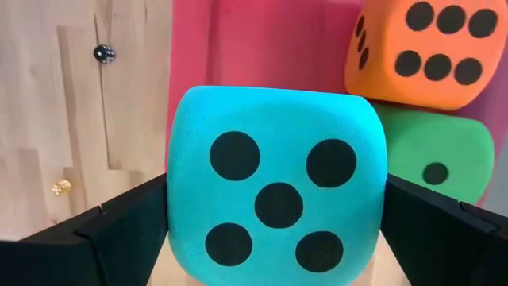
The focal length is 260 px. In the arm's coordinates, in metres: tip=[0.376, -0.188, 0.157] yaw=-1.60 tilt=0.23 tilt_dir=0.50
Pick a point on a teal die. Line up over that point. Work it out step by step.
Teal die: pixel (278, 164)
Spot straight below the gripper: (277, 185)
Error right in the image ~ 0.001 m
Error up in the image ~ 0.015 m
Image right, in the arm's axes = (cos(yaw), sin(yaw)) = (cos(-1.60), sin(-1.60)) = (-0.029, -1.000)
Image up, in the arm's axes = (-sin(yaw), cos(yaw)) = (1.000, -0.029)
Move = error right * image right + error up * image up = 0.001 * (-0.029, -1.000) + 0.015 * (1.000, -0.029) = (0.015, -0.001) m
Goal = tip + move = (0.376, -0.188) + (0.015, -0.001) = (0.391, -0.189) m
Length of the move = sqrt(0.015**2 + (-0.001)**2) = 0.015 m
Lined up before moving (within 0.02 m)? 0.015 < 0.02, so yes
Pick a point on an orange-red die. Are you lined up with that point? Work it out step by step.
Orange-red die: pixel (427, 44)
Spot straight below the gripper: (277, 185)
Error right in the image ~ 0.092 m
Error up in the image ~ 0.072 m
Image right, in the arm's axes = (cos(yaw), sin(yaw)) = (cos(-1.60), sin(-1.60)) = (-0.029, -1.000)
Image up, in the arm's axes = (-sin(yaw), cos(yaw)) = (1.000, -0.029)
Move = error right * image right + error up * image up = 0.092 * (-0.029, -1.000) + 0.072 * (1.000, -0.029) = (0.069, -0.094) m
Goal = tip + move = (0.376, -0.188) + (0.069, -0.094) = (0.445, -0.282) m
Length of the move = sqrt(0.069**2 + (-0.094)**2) = 0.117 m
Lined up (within 0.02 m)? 0.117 >= 0.02, so no
